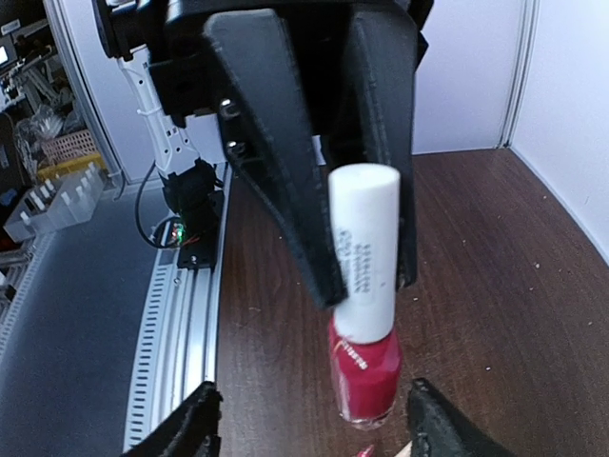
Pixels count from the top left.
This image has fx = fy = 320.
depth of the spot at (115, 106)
Around 59.1 cm

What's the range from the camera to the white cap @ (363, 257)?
Around 6.8 cm

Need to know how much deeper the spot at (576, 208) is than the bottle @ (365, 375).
Around 45.6 cm

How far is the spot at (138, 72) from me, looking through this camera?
Around 34.6 cm

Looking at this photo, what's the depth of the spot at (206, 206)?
Around 53.5 cm

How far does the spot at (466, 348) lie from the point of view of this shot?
Around 37.4 cm

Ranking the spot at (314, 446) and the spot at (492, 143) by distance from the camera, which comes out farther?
The spot at (492, 143)

